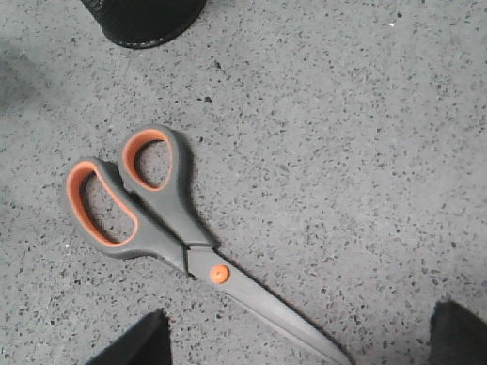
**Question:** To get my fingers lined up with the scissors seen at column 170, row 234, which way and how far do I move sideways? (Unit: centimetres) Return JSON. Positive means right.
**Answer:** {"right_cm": -7.2}

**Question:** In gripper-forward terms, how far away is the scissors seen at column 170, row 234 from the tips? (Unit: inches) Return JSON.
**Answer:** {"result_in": 5.3}

